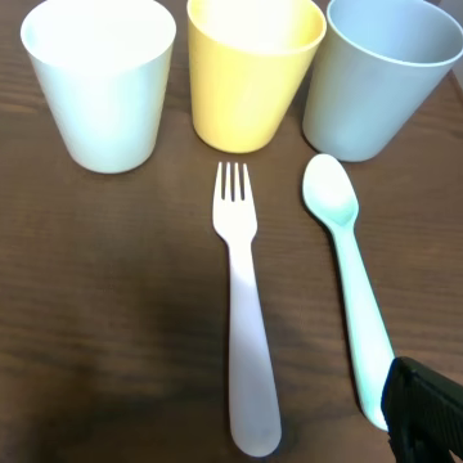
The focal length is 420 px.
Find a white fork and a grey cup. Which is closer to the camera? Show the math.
White fork: at (251, 387), depth ≈ 19.2 cm
Grey cup: at (395, 44), depth ≈ 26.3 cm
Compare the depths: 19.2 < 26.3
Answer: white fork
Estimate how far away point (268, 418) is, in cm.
18.4
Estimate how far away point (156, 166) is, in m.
0.272
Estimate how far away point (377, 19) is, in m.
0.259
